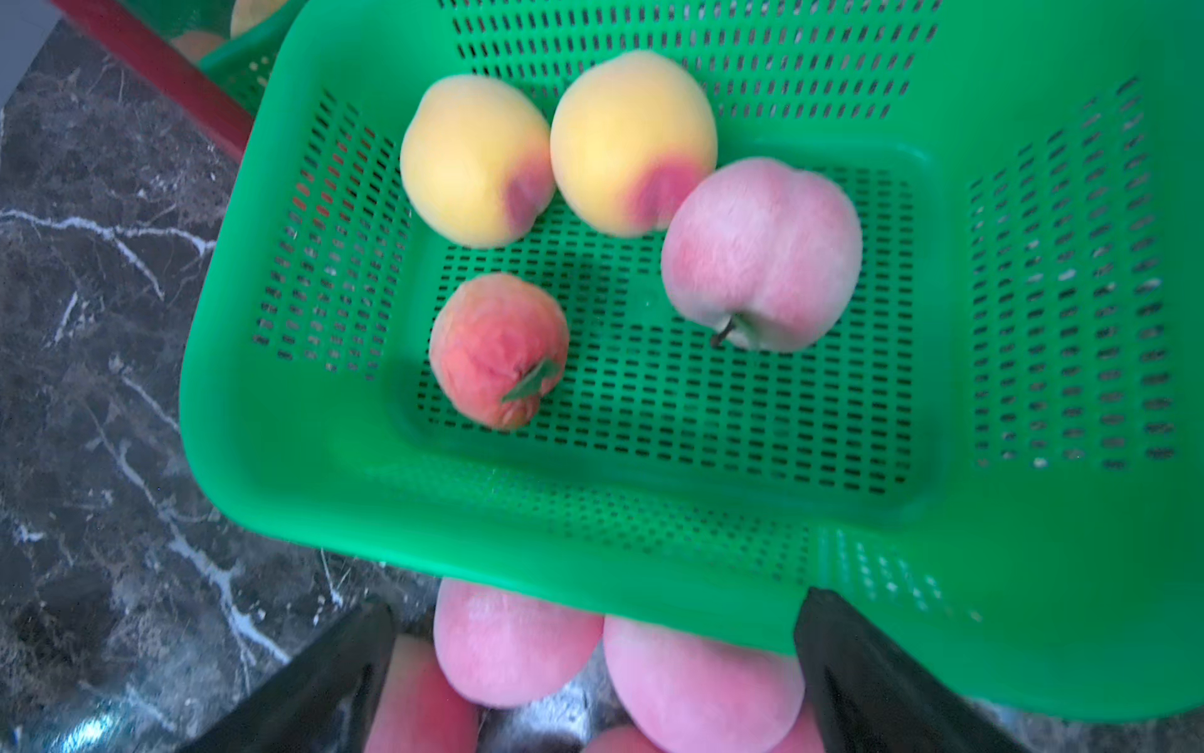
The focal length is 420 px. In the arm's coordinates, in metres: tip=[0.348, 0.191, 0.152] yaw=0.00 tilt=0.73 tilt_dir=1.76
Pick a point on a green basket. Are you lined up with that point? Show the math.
Green basket: at (955, 466)
Spot straight below the gripper: (623, 578)
Gap right in the image ≈ 0.147 m
Gap up in the image ≈ 0.037 m
Image right, in the arm's axes = (cos(yaw), sin(yaw)) = (cos(0.00), sin(0.00)) = (1.000, 0.000)
Image up, in the arm's axes = (-sin(yaw), cos(yaw)) = (0.000, 1.000)
Move = gap right × image right + gap up × image up = 0.147 × (1.000, 0.000) + 0.037 × (0.000, 1.000) = (0.147, 0.037) m
Goal = tip + move = (0.348, 0.191) + (0.147, 0.037) = (0.495, 0.228) m
Length of the move = √(0.147² + 0.037²) = 0.152 m
Lined up (within 0.02 m)? 0.152 ≥ 0.02, so no
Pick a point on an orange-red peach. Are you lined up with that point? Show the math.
Orange-red peach: at (499, 336)
Spot straight below the gripper: (623, 578)
Gap right in the image ≈ -0.057 m
Gap up in the image ≈ 0.086 m
Image right, in the arm's axes = (cos(yaw), sin(yaw)) = (cos(0.00), sin(0.00)) = (1.000, 0.000)
Image up, in the arm's axes = (-sin(yaw), cos(yaw)) = (0.000, 1.000)
Move = gap right × image right + gap up × image up = -0.057 × (1.000, 0.000) + 0.086 × (0.000, 1.000) = (-0.057, 0.086) m
Goal = tip + move = (0.348, 0.191) + (-0.057, 0.086) = (0.291, 0.277) m
Length of the move = √((-0.057)² + 0.086²) = 0.103 m
Lined up (within 0.02 m)? 0.103 ≥ 0.02, so no
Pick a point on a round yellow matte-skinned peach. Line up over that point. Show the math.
Round yellow matte-skinned peach: at (633, 123)
Spot straight below the gripper: (623, 578)
Gap right in the image ≈ 0.003 m
Gap up in the image ≈ 0.172 m
Image right, in the arm's axes = (cos(yaw), sin(yaw)) = (cos(0.00), sin(0.00)) = (1.000, 0.000)
Image up, in the arm's axes = (-sin(yaw), cos(yaw)) = (0.000, 1.000)
Move = gap right × image right + gap up × image up = 0.003 × (1.000, 0.000) + 0.172 × (0.000, 1.000) = (0.003, 0.172) m
Goal = tip + move = (0.348, 0.191) + (0.003, 0.172) = (0.351, 0.363) m
Length of the move = √(0.003² + 0.172²) = 0.172 m
Already lined up (within 0.02 m)? 0.172 ≥ 0.02, so no
